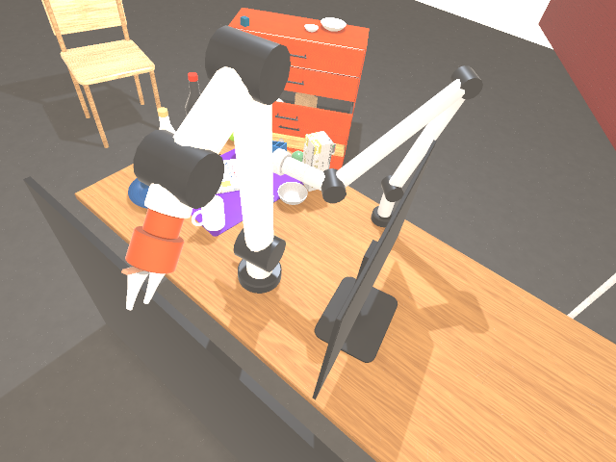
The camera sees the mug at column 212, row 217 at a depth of 1.18 metres.
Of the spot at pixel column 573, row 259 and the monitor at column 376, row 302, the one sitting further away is the spot at pixel column 573, row 259.
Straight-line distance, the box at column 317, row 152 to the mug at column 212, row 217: 0.39 metres.
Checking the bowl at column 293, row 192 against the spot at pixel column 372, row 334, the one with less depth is the spot at pixel column 372, row 334.
